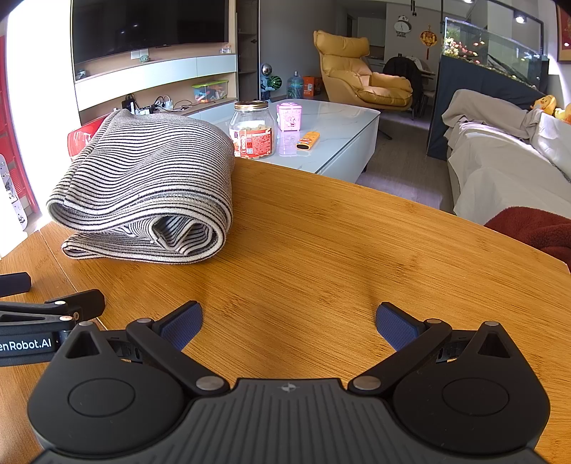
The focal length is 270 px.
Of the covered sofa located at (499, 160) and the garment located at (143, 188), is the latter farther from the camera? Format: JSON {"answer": false}
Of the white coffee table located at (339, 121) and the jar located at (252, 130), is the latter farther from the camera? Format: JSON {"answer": false}
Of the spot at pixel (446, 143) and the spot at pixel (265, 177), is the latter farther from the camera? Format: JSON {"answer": false}
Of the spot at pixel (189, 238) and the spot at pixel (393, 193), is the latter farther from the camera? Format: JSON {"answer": true}
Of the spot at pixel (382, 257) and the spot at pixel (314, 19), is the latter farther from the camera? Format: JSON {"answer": true}
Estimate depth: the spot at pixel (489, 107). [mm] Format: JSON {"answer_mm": 1272}
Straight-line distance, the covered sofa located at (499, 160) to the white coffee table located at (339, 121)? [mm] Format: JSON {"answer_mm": 665}
